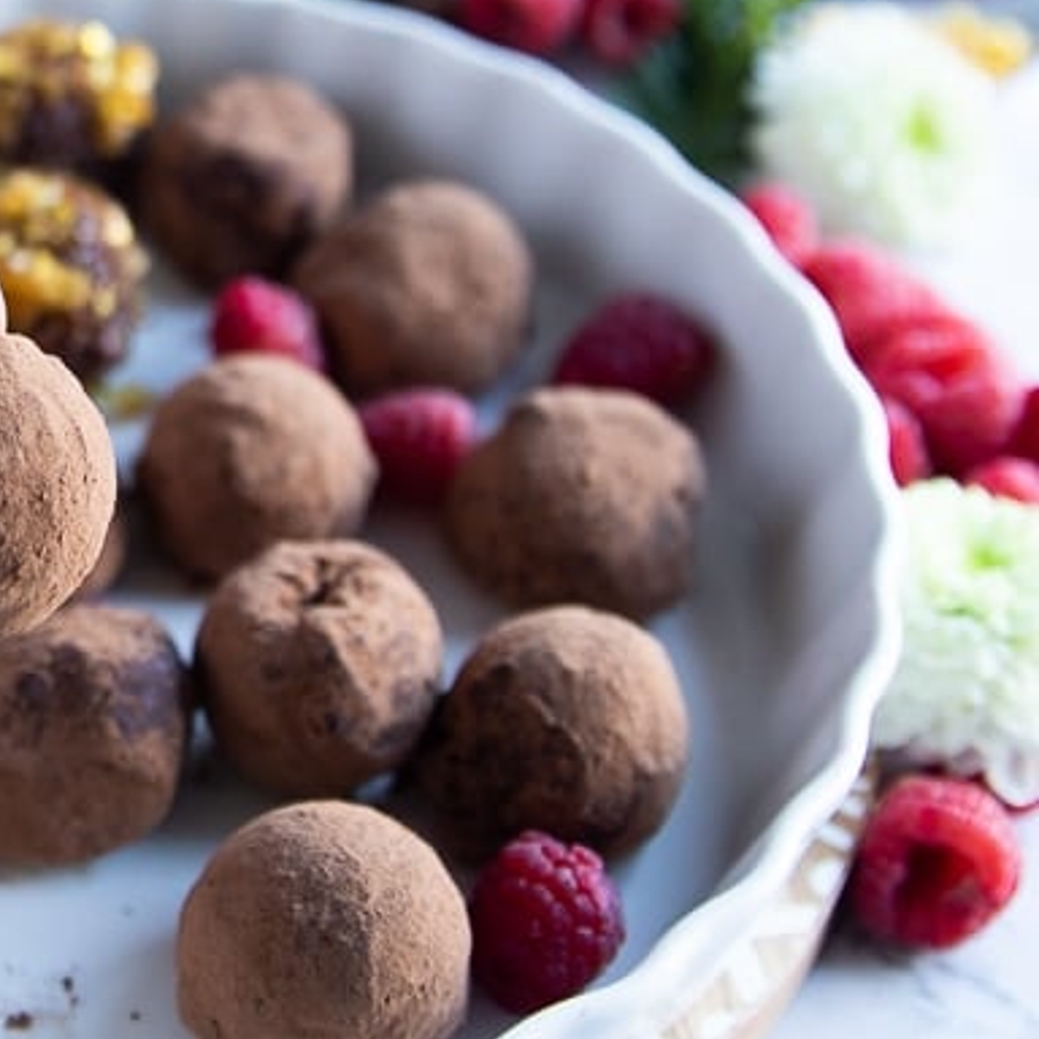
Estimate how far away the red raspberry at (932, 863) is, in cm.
39.1
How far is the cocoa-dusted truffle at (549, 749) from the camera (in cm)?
38.9
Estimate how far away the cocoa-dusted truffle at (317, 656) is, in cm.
39.3
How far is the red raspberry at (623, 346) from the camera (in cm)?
46.4
